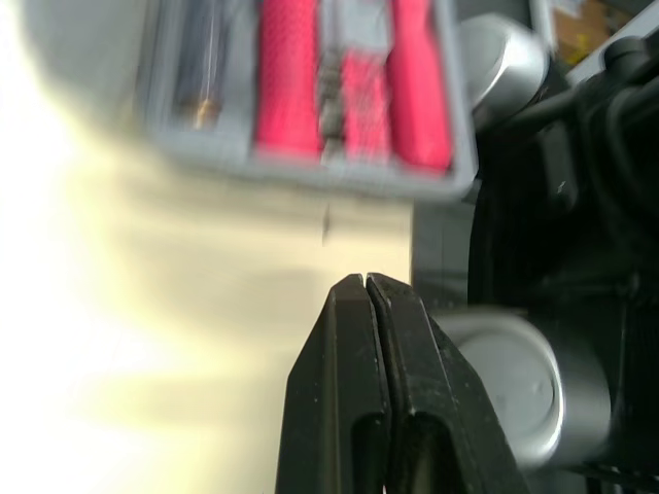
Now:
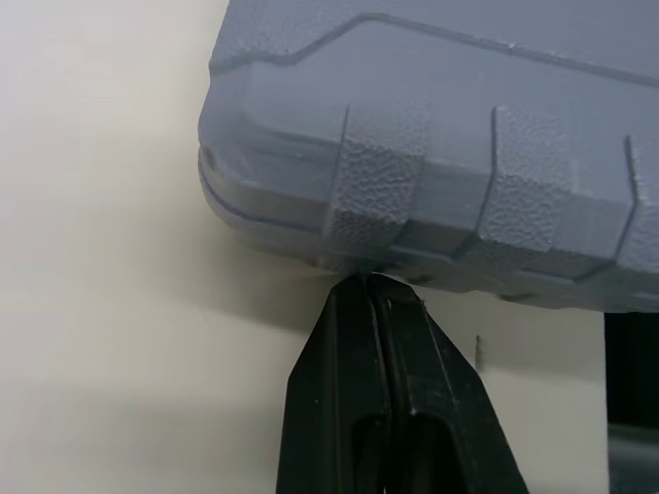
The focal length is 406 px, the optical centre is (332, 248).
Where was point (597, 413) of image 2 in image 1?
[402, 256]
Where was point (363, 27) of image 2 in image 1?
out of view
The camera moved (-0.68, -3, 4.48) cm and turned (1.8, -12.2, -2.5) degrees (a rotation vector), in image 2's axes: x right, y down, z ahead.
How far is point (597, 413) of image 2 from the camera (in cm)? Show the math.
In image 1: (402, 256)
Lens distortion: small
Without the rotation = (402, 256) rotated by (-1.8, 12.2, 2.5) degrees = (495, 275)
Shift in y = 275 - 413 = -138 px
Pixels from centre = 275 - 248 = 27 px
Depth = (focal length * move down - pixels from centre * move ahead) / shift = (406 * (-3) - 27 * 4.48) / (-138) = (-1218 - 120.96) / (-138) = -1338.96 / (-138) = 9.7 cm
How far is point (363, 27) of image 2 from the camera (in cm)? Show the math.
In image 1: out of view, so can't triangulate
Estimated depth: about 6.2 cm
